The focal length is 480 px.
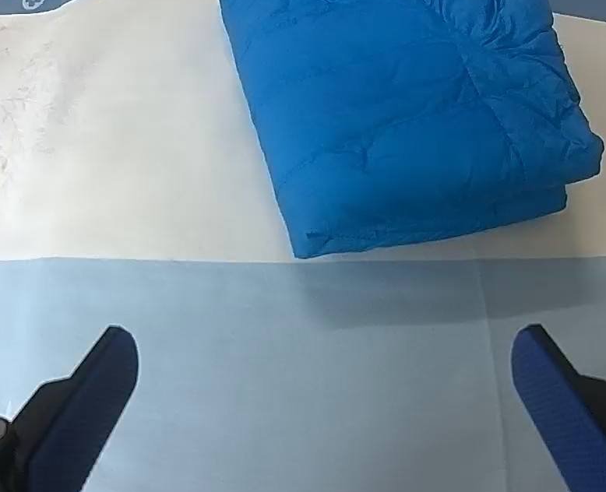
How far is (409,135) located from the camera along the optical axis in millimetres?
308

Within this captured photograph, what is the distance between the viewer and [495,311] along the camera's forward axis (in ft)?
1.056

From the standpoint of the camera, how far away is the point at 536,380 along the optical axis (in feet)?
0.327

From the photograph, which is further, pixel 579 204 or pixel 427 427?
pixel 579 204

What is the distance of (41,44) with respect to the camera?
44.0 cm

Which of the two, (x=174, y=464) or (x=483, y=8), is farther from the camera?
(x=483, y=8)

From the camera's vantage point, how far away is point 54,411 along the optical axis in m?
0.079

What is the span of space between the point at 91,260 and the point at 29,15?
0.366 m

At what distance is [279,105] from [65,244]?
0.195 m

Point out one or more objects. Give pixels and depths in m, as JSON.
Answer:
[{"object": "bed cover", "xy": [51, 127], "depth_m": 0.387}, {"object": "bright blue padded jacket", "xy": [400, 98], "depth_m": 0.323}]

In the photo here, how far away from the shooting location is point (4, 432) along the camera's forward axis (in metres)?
0.069

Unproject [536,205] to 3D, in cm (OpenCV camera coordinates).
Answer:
(18.1, -2.9, 34.1)

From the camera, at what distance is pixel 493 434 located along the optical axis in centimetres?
28.0

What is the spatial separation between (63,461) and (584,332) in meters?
0.349

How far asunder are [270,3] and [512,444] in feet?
1.301

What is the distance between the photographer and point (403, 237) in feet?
1.073

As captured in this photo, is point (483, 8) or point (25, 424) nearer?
point (25, 424)

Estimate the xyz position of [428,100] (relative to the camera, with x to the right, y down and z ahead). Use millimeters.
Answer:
(90, -103, 322)
